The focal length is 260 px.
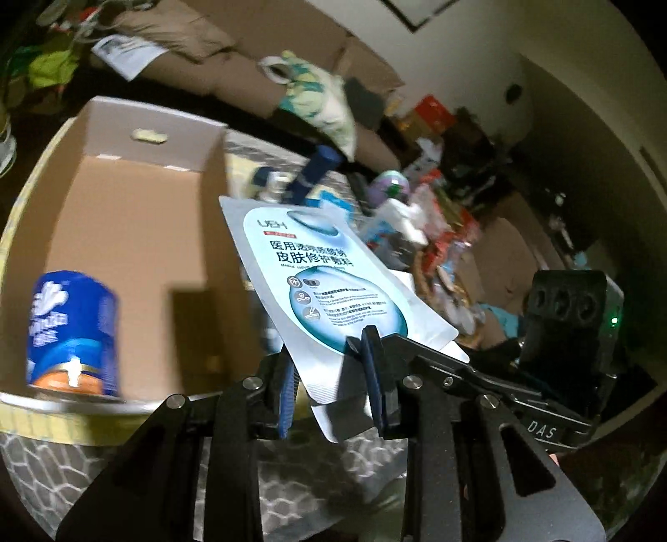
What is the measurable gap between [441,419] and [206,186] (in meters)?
0.406

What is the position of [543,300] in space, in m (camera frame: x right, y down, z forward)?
(0.158, 0.022, 0.141)

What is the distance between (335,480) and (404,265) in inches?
16.28

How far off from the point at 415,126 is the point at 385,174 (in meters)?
1.470

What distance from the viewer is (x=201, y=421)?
2.38 inches

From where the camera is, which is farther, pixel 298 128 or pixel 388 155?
pixel 388 155

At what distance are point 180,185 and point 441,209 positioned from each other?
708 mm

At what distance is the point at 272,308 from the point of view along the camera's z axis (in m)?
0.120

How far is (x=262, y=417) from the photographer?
67 millimetres

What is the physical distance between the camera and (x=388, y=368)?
0.086m

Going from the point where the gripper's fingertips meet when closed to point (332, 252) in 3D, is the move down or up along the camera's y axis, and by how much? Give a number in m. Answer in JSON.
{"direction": "up", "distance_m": 0.047}

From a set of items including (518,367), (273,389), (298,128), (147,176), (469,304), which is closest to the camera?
(273,389)

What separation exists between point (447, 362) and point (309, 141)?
1223 mm

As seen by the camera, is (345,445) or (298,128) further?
(298,128)

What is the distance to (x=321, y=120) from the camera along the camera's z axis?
3.259 ft

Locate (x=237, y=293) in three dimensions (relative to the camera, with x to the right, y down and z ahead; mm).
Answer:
(-99, 24, 255)

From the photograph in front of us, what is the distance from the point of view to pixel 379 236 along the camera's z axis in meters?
0.537

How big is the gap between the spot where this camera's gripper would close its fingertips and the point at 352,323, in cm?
1.3

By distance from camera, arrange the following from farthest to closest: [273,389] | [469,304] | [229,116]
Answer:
[229,116]
[469,304]
[273,389]

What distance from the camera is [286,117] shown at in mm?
960

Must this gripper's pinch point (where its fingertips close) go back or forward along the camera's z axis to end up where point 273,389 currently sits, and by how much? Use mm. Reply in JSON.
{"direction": "back", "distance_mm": 55}

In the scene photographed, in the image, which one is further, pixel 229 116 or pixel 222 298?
pixel 229 116

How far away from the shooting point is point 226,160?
1.015ft

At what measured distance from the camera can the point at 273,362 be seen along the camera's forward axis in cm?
9.2

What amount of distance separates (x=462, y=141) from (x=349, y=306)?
282.3 cm

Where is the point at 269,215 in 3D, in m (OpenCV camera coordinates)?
(-0.045, -0.040, 0.180)

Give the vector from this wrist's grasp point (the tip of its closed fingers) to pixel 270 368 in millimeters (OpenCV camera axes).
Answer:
(-23, 2, -42)
